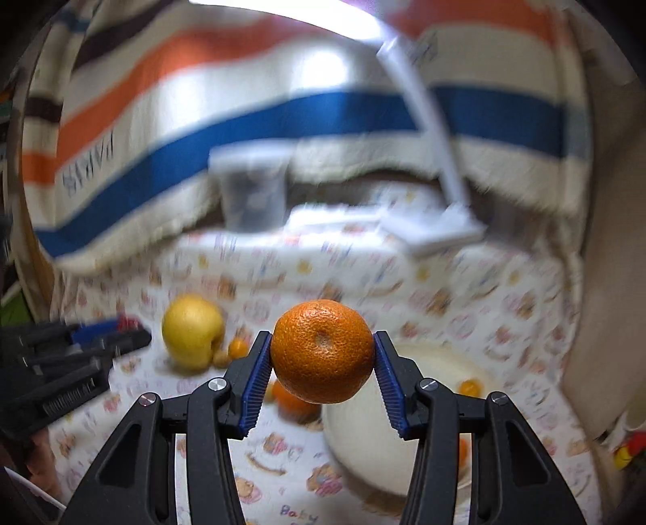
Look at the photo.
If I put my fingers on the left side of the small yellow fruit at pixel (191, 323), from the camera's view, are they between the small yellow fruit at pixel (191, 323) and the small orange at pixel (321, 343)?
=> no
If the robot grabbed at the view's centre and missed the small yellow fruit at pixel (191, 323), on which side of the small yellow fruit at pixel (191, 323) did that attempt land, left or right?
=> right
For a time-of-flight sensor at the lens, would the small yellow fruit at pixel (191, 323) or the small orange at pixel (321, 343) return its echo later? Answer the small yellow fruit at pixel (191, 323) or the small orange at pixel (321, 343).
=> the small yellow fruit
